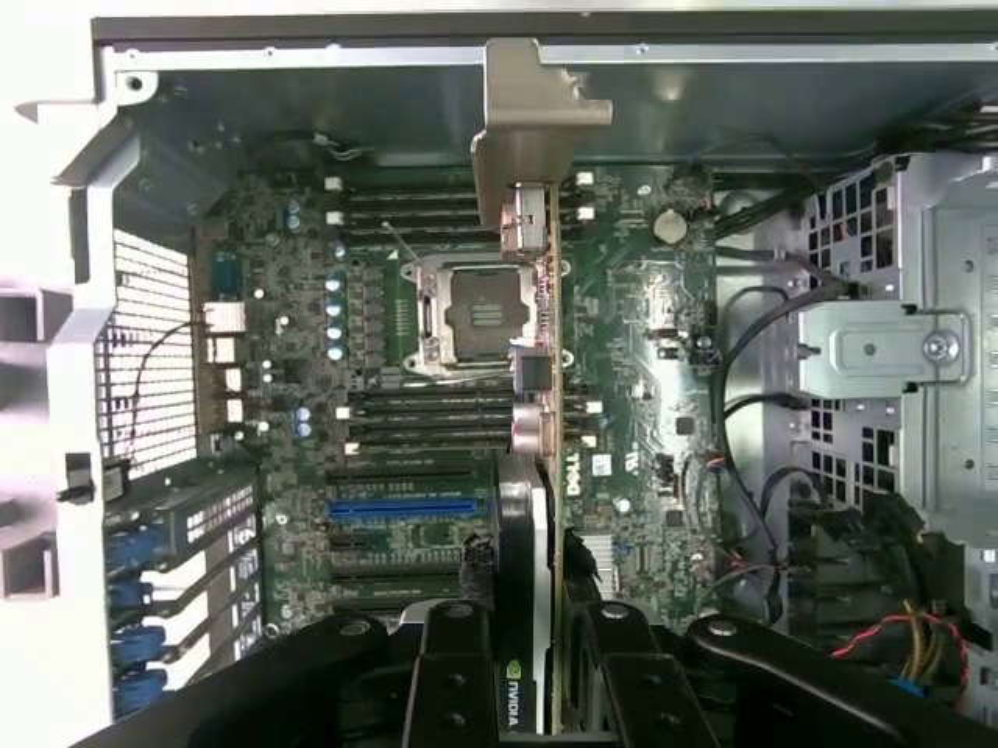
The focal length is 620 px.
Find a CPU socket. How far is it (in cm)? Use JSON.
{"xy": [476, 299], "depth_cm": 37.3}
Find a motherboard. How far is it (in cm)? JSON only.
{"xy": [390, 315], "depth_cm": 37.4}
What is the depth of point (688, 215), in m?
0.38
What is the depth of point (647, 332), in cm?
38.0
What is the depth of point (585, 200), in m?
0.36
